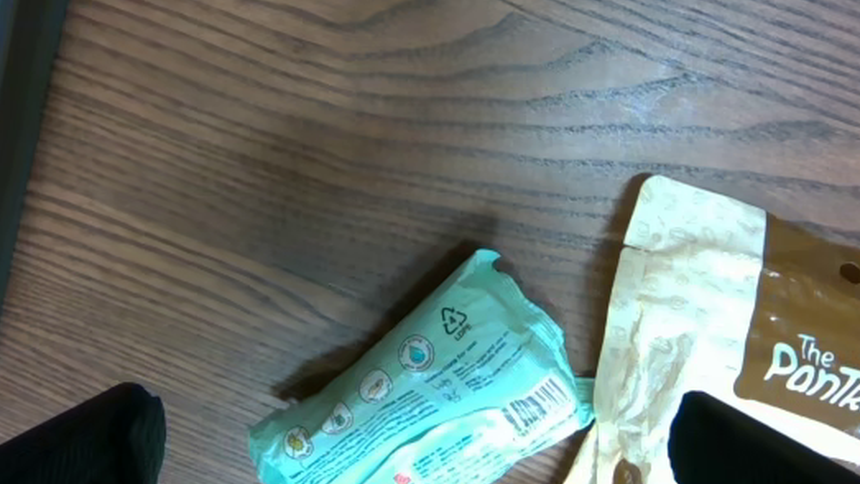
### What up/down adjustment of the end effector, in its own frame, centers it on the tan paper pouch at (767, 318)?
down 3.0 centimeters

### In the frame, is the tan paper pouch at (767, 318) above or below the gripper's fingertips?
above

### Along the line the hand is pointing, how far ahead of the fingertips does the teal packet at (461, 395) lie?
7.5 centimeters

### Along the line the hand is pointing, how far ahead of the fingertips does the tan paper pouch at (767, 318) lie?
7.0 centimeters

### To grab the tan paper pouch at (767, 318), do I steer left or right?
right

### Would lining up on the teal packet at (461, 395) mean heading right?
yes

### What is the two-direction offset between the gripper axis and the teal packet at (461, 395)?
right 1.9 centimeters, down 6.7 centimeters

